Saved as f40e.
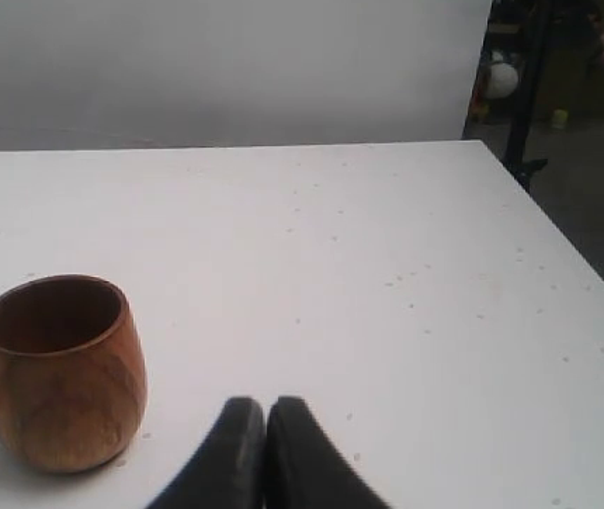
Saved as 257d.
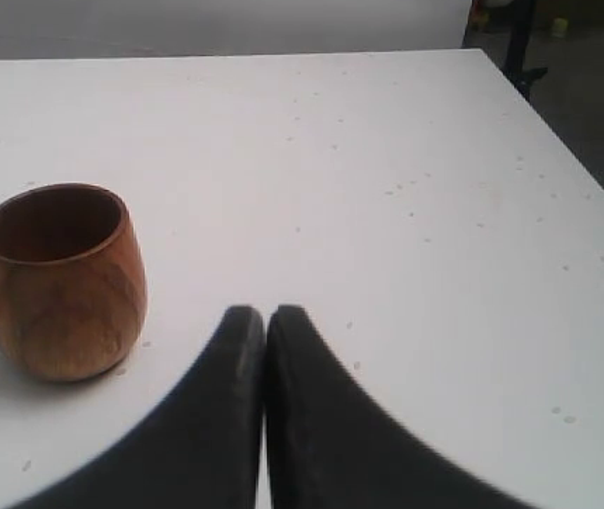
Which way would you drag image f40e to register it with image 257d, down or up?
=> up
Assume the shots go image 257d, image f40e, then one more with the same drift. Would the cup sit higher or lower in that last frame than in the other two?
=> lower
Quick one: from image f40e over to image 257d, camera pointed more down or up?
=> down
